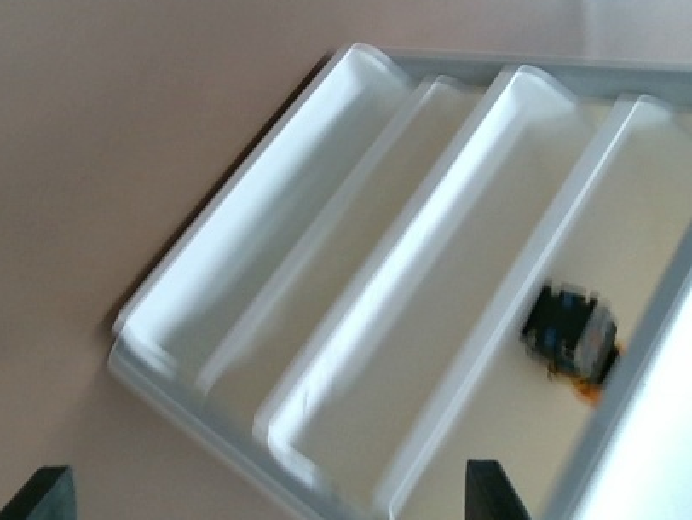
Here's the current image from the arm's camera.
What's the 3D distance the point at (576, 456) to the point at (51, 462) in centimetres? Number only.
31.1

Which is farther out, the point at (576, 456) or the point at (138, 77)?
point at (138, 77)

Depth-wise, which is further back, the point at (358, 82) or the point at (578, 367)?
point at (358, 82)

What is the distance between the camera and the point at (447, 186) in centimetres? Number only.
36.9

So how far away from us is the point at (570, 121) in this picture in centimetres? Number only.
39.0

